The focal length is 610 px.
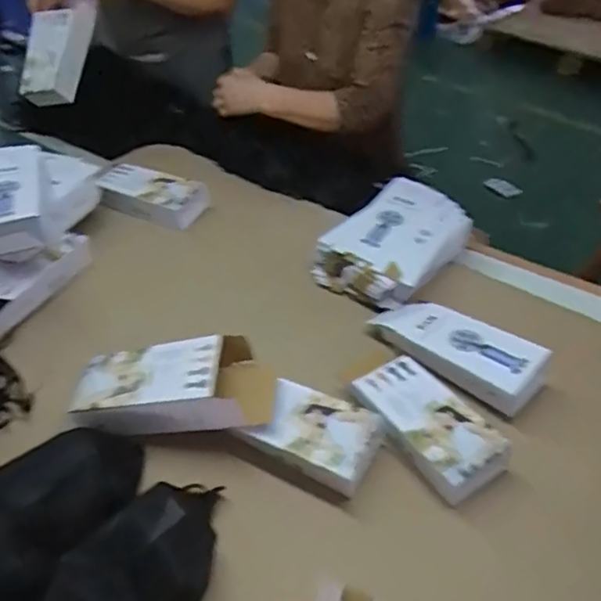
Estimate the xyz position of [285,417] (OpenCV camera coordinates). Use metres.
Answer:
(-0.019, 0.145, 0.754)

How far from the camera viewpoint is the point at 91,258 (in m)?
0.975

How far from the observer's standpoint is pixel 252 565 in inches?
26.45

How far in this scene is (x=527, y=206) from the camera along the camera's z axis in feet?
7.639

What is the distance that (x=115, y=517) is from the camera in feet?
2.077

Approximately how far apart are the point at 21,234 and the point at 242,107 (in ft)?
1.758

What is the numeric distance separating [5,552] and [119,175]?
0.674 m

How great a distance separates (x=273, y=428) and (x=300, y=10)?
0.982 m

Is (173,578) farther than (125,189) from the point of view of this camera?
No

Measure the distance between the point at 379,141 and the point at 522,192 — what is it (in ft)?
4.287

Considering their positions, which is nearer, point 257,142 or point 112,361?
point 112,361

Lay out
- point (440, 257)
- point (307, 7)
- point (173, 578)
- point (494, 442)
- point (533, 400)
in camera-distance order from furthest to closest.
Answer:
1. point (307, 7)
2. point (440, 257)
3. point (533, 400)
4. point (494, 442)
5. point (173, 578)

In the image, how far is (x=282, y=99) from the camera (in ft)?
3.827

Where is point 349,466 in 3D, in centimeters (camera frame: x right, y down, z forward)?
(5.7, 19.3, 70.6)

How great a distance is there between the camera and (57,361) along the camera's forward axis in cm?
91.1

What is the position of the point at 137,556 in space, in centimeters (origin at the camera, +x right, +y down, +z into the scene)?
(-16.6, 26.0, 62.0)

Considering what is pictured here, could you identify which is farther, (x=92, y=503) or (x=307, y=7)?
(x=307, y=7)

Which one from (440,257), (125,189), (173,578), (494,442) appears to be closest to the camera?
(173,578)

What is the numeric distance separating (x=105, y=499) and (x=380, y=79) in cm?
89.5

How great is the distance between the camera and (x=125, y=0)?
122.9 centimetres

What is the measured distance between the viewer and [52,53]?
1.158 meters

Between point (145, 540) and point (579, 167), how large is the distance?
2170 mm

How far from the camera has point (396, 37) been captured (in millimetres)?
1128
